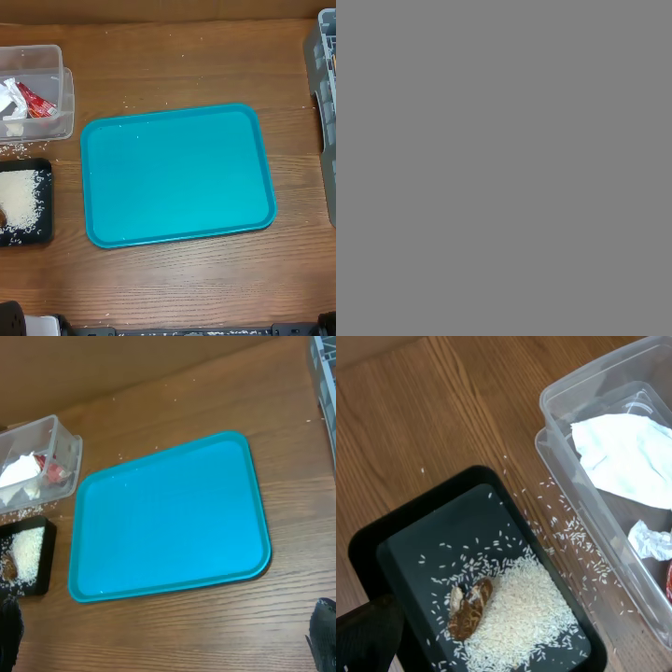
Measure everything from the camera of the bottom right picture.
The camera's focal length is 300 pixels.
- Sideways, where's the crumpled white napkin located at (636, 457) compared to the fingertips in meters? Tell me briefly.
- About 0.113 m to the right, I think.
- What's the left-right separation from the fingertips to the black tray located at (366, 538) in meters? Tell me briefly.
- Roughly 0.214 m to the left for the black tray located at (366, 538).
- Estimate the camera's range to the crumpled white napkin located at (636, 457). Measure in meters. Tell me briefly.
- That's 0.392 m.
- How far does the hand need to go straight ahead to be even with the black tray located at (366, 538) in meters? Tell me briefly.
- Estimated 0.230 m.
